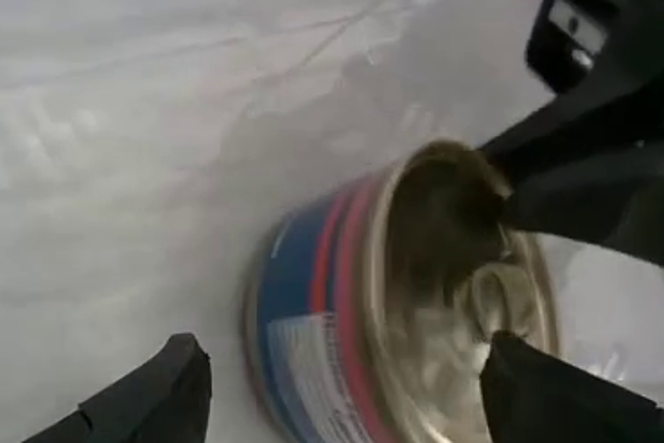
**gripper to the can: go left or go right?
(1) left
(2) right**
2

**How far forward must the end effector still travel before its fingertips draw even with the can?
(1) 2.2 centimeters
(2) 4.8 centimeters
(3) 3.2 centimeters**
1

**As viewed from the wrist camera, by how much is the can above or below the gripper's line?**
up 1.0 centimeters

